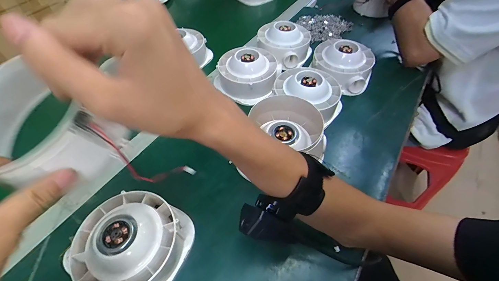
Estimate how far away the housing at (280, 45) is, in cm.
58.3
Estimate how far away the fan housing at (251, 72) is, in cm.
53.7
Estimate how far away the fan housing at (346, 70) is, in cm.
54.2
